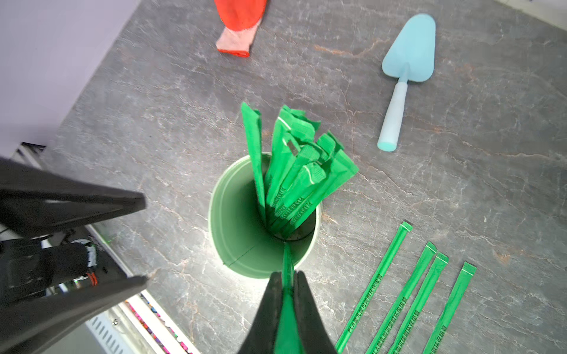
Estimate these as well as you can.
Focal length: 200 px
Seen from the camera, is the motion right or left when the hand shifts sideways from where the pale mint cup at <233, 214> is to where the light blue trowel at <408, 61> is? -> right
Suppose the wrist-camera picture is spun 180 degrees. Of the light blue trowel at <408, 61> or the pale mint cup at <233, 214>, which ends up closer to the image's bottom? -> the light blue trowel
